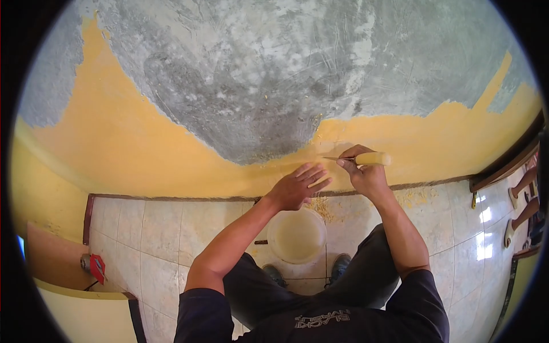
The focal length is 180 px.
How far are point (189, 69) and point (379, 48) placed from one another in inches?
10.52

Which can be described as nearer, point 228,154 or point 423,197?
point 228,154

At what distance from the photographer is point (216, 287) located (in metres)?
0.269

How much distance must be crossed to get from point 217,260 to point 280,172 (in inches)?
12.68

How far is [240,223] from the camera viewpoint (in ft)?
1.245

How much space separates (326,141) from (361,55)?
222 mm

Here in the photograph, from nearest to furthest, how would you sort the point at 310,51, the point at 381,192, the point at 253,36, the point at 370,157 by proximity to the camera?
1. the point at 253,36
2. the point at 310,51
3. the point at 370,157
4. the point at 381,192

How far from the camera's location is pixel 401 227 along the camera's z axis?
0.284m

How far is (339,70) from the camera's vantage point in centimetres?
21.2

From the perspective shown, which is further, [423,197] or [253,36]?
[423,197]

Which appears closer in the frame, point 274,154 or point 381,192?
point 381,192

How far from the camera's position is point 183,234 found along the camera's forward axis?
33.62 inches

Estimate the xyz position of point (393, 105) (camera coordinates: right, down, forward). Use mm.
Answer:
(208, -124, 262)

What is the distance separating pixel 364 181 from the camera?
0.980 ft

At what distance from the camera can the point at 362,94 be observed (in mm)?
249

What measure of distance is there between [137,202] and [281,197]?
1.247 metres

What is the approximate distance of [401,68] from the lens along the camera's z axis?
18.6 cm

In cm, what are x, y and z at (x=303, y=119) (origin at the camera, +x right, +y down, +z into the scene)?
(4.1, -9.9, 31.8)

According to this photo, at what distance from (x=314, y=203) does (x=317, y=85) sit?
0.630 m

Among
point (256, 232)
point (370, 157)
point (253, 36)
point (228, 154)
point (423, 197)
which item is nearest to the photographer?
point (253, 36)

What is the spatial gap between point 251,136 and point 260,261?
1.995ft

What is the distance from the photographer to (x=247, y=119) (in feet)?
1.033

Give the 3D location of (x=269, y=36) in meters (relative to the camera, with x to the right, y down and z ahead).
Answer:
(-0.014, -0.166, 0.166)
